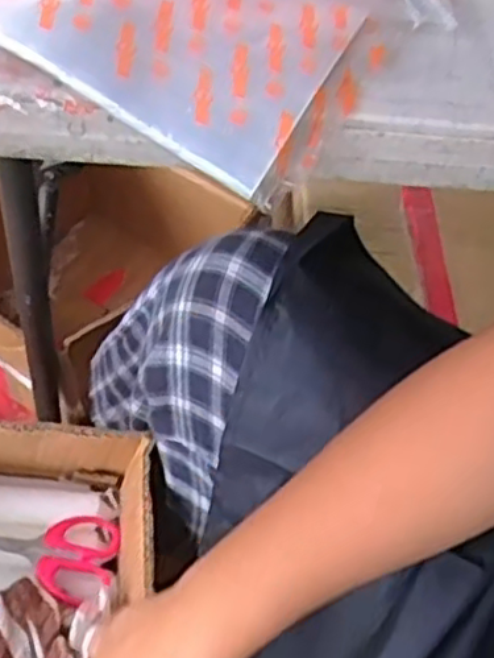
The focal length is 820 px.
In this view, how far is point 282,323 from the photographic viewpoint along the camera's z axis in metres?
0.462

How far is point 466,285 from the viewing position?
1.111 meters

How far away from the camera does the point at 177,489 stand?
53.9cm

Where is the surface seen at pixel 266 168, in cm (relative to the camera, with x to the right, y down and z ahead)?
(0.9, -7.6, 38.2)

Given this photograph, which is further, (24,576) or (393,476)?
(24,576)

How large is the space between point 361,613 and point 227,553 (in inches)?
4.15

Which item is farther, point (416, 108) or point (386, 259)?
point (386, 259)

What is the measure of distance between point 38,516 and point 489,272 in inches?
27.77

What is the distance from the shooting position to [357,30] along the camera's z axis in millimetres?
417

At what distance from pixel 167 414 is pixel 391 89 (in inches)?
9.36

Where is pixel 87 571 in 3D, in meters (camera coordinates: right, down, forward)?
(-0.113, 0.169, 0.590)

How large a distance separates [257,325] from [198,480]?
11.5 cm

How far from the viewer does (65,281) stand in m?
1.150

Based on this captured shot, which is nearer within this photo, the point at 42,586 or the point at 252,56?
the point at 252,56

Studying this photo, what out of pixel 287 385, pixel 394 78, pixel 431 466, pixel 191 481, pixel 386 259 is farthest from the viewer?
pixel 386 259

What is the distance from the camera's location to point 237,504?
485mm

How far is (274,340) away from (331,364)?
3.4cm

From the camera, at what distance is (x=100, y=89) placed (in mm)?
374

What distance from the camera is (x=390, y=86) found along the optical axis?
414mm

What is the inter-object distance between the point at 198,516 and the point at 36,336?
220 mm

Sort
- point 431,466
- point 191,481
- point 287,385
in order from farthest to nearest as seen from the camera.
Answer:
point 191,481 > point 287,385 > point 431,466

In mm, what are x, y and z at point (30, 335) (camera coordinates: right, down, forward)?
(-177, 5, 665)

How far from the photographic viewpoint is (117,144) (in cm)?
40.7
